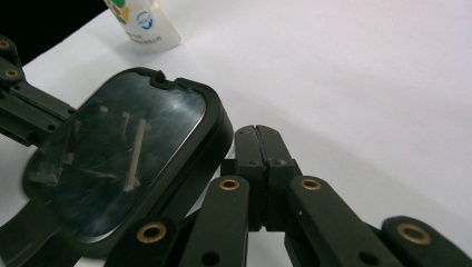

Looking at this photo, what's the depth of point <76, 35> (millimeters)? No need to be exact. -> 394 mm.
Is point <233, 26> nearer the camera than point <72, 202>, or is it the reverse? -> Point <72, 202>.
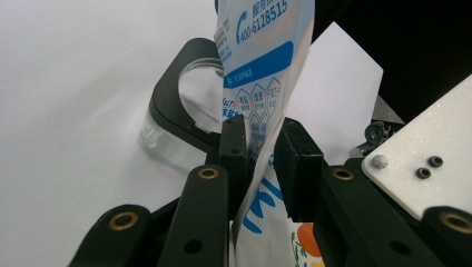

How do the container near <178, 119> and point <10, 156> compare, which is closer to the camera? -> The container near <178, 119>.
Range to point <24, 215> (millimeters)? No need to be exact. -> 158 mm.
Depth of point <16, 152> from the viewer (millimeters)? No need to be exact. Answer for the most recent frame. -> 168 mm.
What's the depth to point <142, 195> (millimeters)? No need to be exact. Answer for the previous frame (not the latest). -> 88 mm.
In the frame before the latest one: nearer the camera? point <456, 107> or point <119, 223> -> Point <119, 223>.
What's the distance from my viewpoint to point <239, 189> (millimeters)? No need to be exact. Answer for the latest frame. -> 82 mm.
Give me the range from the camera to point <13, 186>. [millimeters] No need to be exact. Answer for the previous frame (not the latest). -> 229 mm.
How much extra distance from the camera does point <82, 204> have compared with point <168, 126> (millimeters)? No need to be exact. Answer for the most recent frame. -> 30 mm.
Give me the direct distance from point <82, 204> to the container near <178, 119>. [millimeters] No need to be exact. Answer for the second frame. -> 103 mm.
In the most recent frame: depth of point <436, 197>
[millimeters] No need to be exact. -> 89 mm.
